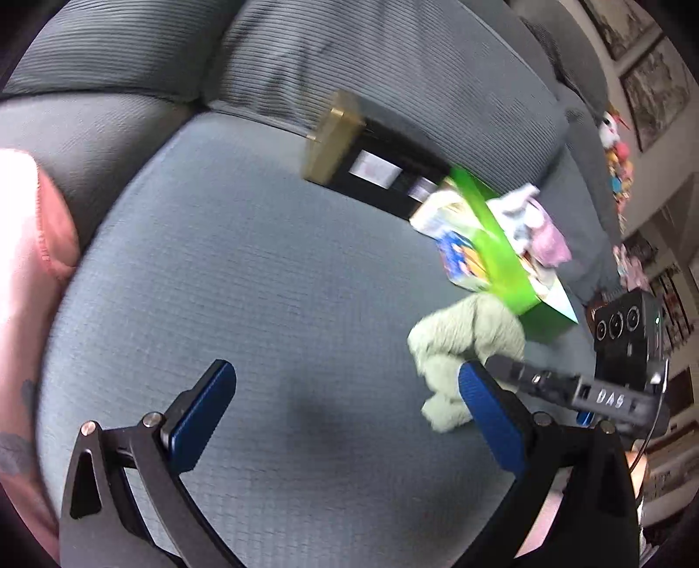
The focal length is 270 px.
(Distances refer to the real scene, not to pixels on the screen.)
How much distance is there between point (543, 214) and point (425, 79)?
262 millimetres

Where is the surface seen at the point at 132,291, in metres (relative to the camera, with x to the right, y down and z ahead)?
(-0.142, 0.004, 0.131)

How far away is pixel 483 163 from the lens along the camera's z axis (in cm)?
37.4

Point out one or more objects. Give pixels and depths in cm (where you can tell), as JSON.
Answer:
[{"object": "pink cushion", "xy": [26, 245]}, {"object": "grey ribbed sofa seat cushion", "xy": [262, 284], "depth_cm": 18.4}, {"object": "open bright-green box", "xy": [503, 258], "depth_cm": 30.3}]

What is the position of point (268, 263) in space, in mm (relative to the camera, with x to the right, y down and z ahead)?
(-62, -17, 196)

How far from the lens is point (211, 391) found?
0.265ft

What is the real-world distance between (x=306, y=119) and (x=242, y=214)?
206 mm

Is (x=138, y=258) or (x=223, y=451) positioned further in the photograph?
(x=138, y=258)

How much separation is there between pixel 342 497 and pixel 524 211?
40.8 cm

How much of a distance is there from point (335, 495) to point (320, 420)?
5.3cm

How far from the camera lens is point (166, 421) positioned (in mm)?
60

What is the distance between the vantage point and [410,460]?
0.164 m

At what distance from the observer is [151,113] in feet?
0.703

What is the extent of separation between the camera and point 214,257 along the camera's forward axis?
0.577 ft

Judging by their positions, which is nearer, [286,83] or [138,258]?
[138,258]

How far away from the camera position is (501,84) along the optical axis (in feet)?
0.991

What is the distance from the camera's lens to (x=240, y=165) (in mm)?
245

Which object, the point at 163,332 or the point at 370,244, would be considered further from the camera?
the point at 370,244
